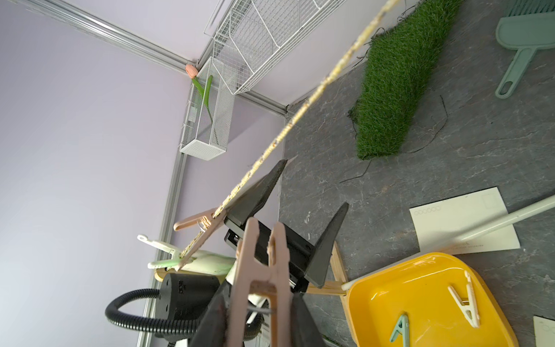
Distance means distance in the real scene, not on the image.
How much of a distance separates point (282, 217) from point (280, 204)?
1.84 inches

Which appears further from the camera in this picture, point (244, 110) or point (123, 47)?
point (244, 110)

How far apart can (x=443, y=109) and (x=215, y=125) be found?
551 millimetres

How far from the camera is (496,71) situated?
1.570 feet

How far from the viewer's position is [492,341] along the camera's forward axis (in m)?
0.403

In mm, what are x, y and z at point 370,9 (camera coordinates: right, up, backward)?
(215, 360, -595)

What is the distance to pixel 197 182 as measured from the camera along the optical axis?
0.805 meters

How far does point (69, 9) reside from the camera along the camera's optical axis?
646mm

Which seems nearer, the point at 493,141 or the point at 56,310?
the point at 493,141

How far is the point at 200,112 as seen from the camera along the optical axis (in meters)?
0.797

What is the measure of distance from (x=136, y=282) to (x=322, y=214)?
0.566m

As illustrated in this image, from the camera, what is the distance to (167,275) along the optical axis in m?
0.266

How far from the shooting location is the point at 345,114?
0.749 meters

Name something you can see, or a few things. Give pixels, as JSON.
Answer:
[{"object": "tan clothespin", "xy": [260, 275]}]

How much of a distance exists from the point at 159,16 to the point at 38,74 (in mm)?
359

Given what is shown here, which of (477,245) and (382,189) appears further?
(382,189)

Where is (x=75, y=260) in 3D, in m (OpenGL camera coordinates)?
(-0.531, -0.212, -0.590)

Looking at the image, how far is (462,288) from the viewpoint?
1.453 ft
